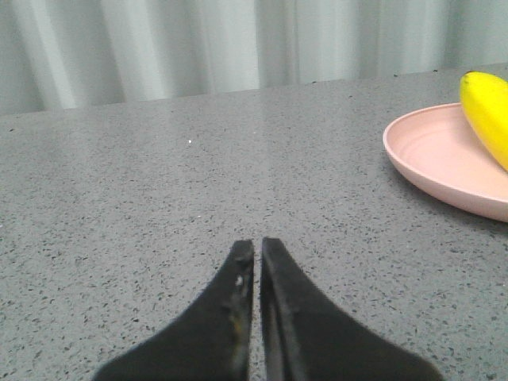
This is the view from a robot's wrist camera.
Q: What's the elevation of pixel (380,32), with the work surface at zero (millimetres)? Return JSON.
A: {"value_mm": 58}
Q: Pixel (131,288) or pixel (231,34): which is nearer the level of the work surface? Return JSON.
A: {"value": "pixel (131,288)"}
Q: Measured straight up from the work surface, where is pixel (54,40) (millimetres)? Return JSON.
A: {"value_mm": 99}
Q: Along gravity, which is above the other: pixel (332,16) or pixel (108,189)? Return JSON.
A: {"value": "pixel (332,16)"}
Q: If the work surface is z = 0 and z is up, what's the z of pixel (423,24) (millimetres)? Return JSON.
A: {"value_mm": 64}
